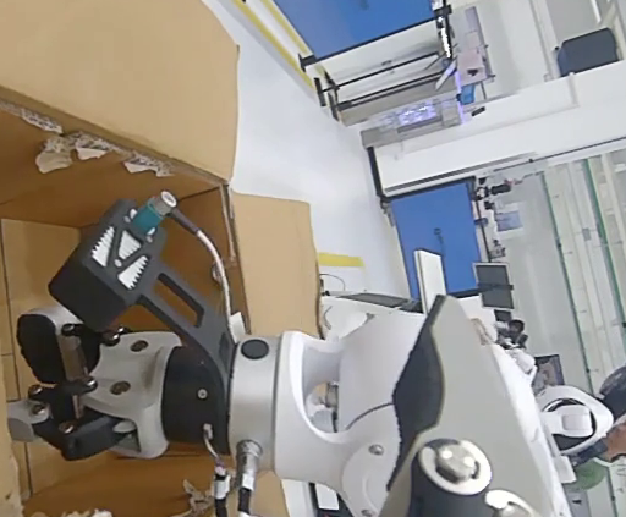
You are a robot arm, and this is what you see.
Prompt: For this image, determine the depth of pixel 467,226.
Response: Roughly 656 cm

Prompt: What's the distance from my viewpoint to pixel 329,353?
Response: Roughly 33 cm

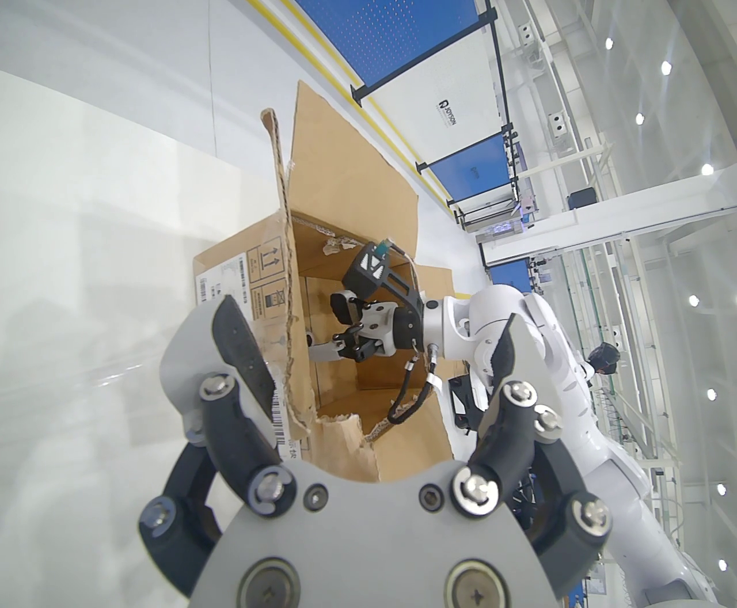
Prompt: For this image, determine the depth of pixel 360,26.
Response: Roughly 174 cm

Prompt: What's the distance from my viewpoint to pixel 595,128?
Response: Roughly 453 cm

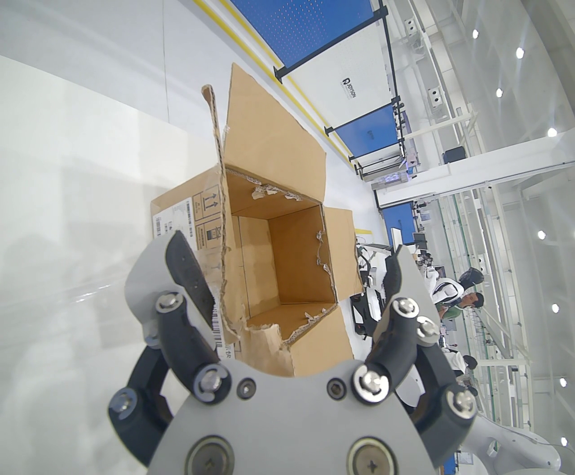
Prompt: For this image, determine the depth of pixel 429,177.
Response: Roughly 493 cm

Prompt: What's the distance from my viewpoint to pixel 499,121?
Response: Roughly 432 cm

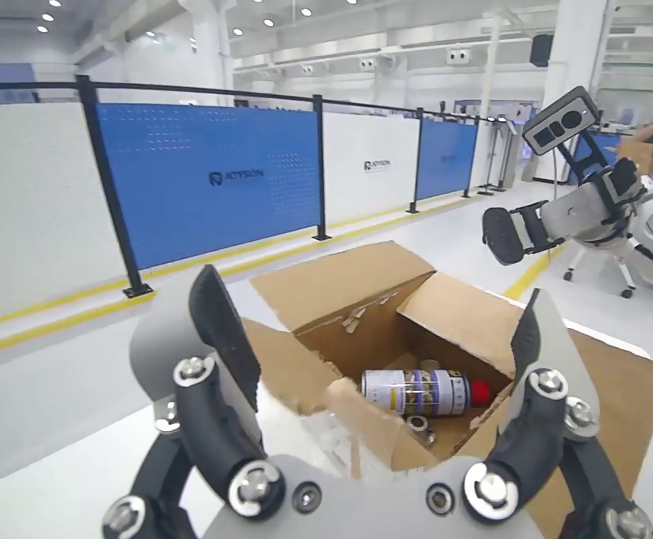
Prompt: For this image, determine the depth of pixel 29,260.
Response: Roughly 179 cm

Prompt: What's the distance from my viewpoint to pixel 288,202?
Response: Roughly 267 cm

